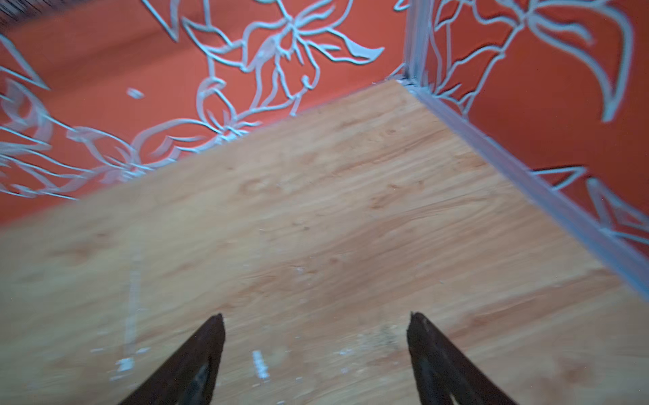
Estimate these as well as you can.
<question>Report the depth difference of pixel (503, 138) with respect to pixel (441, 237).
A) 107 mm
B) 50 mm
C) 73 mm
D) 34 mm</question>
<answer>A</answer>
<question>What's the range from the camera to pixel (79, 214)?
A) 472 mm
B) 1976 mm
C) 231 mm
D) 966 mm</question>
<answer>A</answer>
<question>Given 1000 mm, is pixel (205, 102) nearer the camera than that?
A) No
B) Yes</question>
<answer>B</answer>
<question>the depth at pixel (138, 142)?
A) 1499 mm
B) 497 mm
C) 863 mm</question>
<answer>B</answer>
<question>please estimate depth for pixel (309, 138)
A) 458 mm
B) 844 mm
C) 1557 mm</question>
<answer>A</answer>
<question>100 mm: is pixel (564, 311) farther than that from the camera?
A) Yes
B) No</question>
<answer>A</answer>
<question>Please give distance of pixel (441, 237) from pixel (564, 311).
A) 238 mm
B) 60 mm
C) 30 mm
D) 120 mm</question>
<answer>D</answer>
